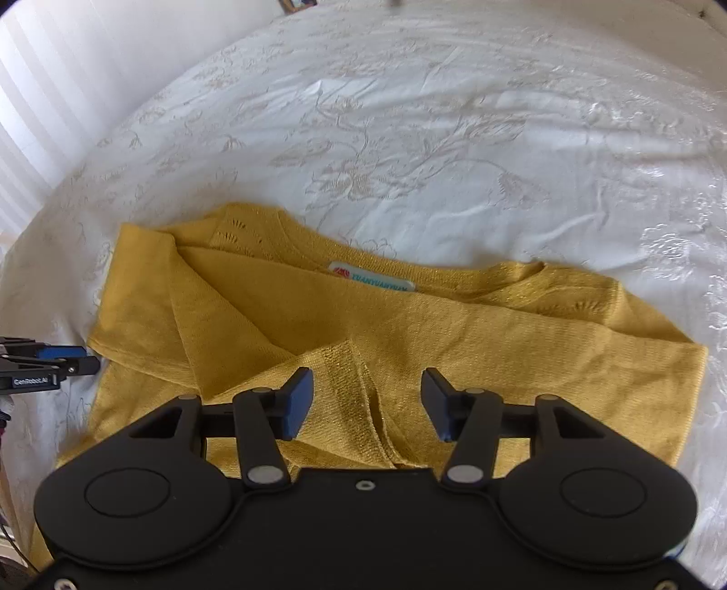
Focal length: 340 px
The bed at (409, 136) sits 11.1 inches from the camera.
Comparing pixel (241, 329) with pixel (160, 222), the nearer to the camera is pixel (241, 329).
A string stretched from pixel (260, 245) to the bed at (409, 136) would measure 6.5 inches.
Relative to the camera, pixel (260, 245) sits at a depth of 9.7 inches.
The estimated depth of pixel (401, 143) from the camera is 10.9 inches.
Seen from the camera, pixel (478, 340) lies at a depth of 6.5 inches.
